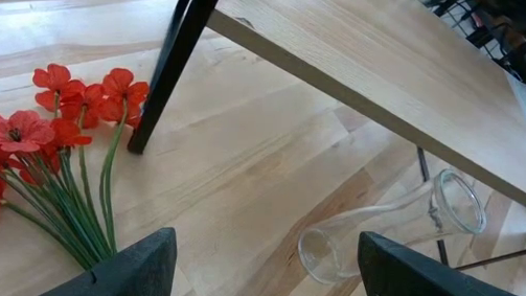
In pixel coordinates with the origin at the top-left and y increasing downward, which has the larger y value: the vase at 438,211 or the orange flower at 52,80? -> the vase
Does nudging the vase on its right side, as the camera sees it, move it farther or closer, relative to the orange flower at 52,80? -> closer
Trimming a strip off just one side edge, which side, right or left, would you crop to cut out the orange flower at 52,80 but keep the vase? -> left
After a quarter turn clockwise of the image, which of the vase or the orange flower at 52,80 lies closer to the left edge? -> the vase
